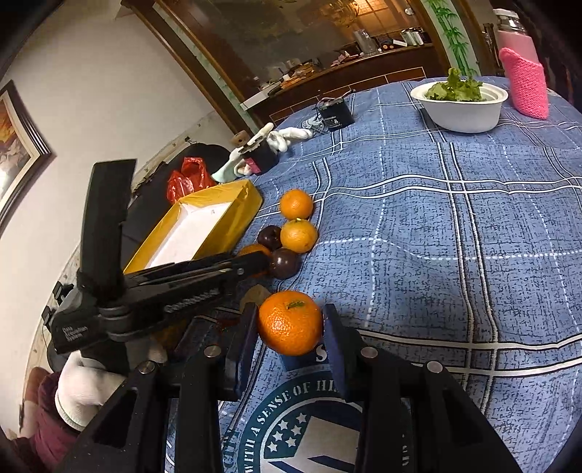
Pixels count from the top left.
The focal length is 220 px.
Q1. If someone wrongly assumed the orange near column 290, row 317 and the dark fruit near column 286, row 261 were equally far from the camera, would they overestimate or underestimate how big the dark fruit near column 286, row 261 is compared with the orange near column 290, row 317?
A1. Underestimate

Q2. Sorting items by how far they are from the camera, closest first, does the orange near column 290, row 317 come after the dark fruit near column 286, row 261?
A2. No

